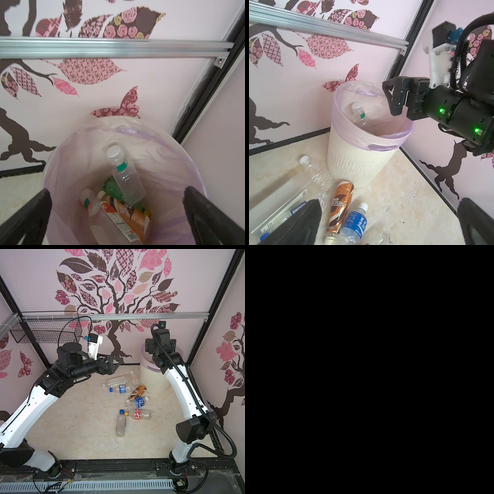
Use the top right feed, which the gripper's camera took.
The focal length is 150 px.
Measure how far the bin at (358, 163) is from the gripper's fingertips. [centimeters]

36.1 cm.

